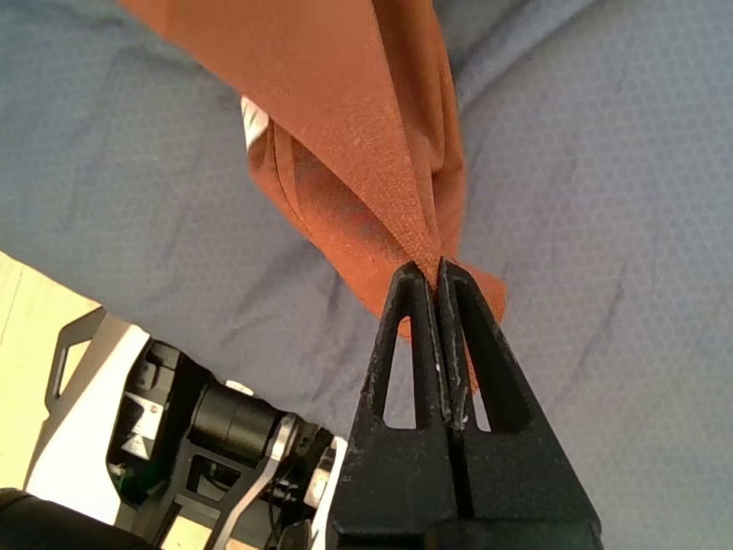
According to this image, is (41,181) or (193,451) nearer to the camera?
(41,181)

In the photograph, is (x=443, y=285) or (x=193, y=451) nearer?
(x=443, y=285)

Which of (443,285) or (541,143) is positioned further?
(541,143)

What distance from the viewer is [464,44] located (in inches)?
9.91

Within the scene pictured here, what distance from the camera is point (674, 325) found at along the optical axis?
248mm

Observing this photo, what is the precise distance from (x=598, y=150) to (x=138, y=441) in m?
0.854

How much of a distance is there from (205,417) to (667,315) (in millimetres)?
738

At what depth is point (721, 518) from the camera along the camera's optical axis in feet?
0.835

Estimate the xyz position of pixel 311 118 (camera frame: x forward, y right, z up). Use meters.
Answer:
(0.144, -0.016, 0.046)

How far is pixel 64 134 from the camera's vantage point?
0.983ft

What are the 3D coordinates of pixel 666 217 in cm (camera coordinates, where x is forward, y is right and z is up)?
(24.3, 15.5, 3.0)

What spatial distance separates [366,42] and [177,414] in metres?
0.817

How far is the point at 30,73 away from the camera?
0.297m

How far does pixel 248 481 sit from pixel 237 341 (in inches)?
24.00

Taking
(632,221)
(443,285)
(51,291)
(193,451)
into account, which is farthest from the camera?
(51,291)

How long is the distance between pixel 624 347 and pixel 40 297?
4.144 ft

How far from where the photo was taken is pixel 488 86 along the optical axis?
0.253 metres

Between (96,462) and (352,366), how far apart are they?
0.737 meters

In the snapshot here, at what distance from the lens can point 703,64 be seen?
0.230m

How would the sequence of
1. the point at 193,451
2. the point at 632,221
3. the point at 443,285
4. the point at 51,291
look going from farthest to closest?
the point at 51,291 > the point at 193,451 > the point at 632,221 > the point at 443,285

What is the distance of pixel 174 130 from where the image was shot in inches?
11.11

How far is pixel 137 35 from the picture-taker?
0.283 meters

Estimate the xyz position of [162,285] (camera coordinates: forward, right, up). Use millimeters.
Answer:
(304, -124, -6)
